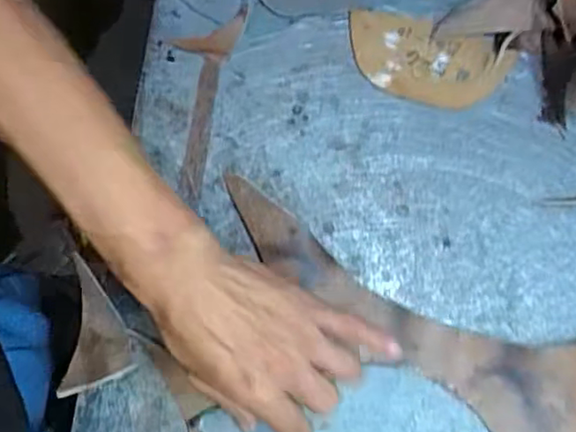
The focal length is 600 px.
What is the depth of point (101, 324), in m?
0.406
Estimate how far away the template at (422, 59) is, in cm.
48.2
